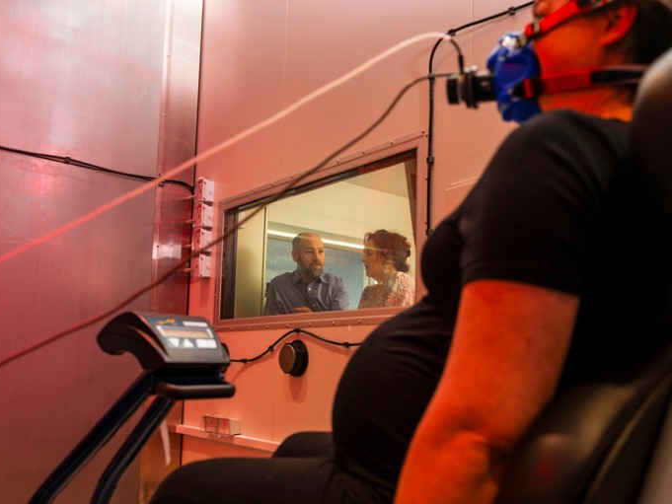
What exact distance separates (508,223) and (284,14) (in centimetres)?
265

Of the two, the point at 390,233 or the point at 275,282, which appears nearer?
the point at 390,233

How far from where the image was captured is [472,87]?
90 centimetres

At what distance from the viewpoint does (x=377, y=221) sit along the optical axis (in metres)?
2.43

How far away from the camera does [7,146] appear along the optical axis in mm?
2766

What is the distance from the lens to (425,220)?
7.09 feet

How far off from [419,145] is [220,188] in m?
1.37

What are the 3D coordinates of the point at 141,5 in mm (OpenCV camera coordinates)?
(-1051, -1333, 3291)

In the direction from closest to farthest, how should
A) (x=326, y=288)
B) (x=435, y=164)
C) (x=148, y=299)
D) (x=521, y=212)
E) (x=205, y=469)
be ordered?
(x=521, y=212), (x=205, y=469), (x=435, y=164), (x=326, y=288), (x=148, y=299)

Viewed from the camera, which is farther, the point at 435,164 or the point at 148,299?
the point at 148,299

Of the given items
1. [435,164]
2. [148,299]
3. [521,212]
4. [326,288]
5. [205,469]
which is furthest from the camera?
[148,299]

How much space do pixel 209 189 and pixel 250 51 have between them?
2.45 feet

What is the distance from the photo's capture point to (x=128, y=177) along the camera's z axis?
3.16m

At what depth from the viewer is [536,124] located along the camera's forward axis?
24.0 inches

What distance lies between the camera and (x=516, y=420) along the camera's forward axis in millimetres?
562

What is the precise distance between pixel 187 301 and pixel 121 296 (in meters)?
0.38

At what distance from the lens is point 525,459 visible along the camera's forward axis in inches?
21.1

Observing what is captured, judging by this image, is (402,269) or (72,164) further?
(72,164)

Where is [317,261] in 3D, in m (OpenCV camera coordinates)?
(-0.08, 0.04, 2.67)

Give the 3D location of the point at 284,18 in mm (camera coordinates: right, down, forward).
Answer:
(-247, -1123, 2937)

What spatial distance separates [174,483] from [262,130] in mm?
2364

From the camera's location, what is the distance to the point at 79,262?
2.93 meters

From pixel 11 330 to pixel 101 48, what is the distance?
1475 mm
